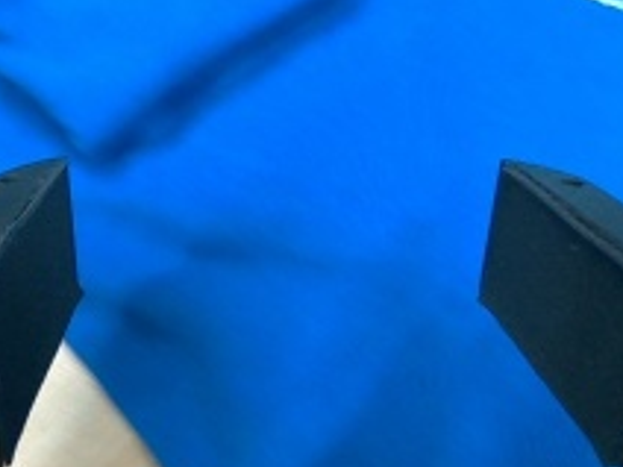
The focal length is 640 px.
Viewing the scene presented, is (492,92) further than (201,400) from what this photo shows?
Yes

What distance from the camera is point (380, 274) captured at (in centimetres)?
12.3

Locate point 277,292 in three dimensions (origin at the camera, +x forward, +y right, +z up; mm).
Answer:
(120, -7, -11)

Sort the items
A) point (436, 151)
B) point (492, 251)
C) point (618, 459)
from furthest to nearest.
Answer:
1. point (436, 151)
2. point (492, 251)
3. point (618, 459)

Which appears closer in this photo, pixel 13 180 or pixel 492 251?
pixel 13 180

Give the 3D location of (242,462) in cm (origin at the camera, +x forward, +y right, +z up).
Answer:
(11.0, -1.2, -3.9)

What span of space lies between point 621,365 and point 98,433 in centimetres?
8.2

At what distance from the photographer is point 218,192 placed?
126 millimetres

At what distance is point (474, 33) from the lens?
143 mm

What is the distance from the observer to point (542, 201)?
9.2 centimetres

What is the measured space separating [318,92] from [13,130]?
0.065 metres

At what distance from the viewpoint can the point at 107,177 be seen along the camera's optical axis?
0.125 meters

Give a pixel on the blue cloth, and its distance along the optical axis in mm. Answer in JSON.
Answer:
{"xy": [298, 289], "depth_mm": 121}

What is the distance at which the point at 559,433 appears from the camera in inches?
4.62

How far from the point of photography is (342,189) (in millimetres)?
128

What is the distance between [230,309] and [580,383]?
5.8cm

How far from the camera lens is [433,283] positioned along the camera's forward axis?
0.124 metres

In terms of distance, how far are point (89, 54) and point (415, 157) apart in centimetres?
7.3
